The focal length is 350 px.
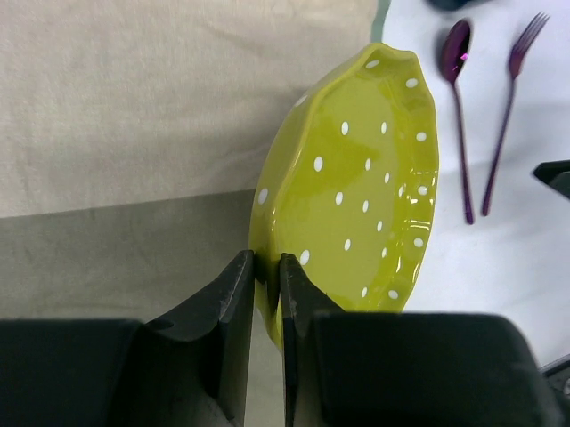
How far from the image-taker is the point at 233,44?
0.789ft

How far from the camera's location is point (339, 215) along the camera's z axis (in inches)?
7.94

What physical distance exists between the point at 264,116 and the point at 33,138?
0.483 ft

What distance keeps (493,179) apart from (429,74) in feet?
0.502

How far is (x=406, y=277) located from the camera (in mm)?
262

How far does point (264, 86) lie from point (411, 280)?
18.2 centimetres

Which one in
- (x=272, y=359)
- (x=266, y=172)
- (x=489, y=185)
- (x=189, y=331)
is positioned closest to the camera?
(x=189, y=331)

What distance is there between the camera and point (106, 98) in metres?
0.213

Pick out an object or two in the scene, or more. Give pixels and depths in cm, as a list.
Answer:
- purple fork [515,65]: 37.6 cm

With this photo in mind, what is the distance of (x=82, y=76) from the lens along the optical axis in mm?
206

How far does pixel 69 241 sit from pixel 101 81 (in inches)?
4.00

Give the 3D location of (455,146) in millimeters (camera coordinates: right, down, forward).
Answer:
(181, -76, 360)

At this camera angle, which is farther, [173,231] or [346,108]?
[173,231]

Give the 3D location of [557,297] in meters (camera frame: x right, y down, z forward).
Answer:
(0.409, 0.116, 0.508)

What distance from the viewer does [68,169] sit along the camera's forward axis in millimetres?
212

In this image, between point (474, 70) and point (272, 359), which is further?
point (474, 70)

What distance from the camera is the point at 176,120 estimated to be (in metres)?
0.234

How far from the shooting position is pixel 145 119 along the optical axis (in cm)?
22.6
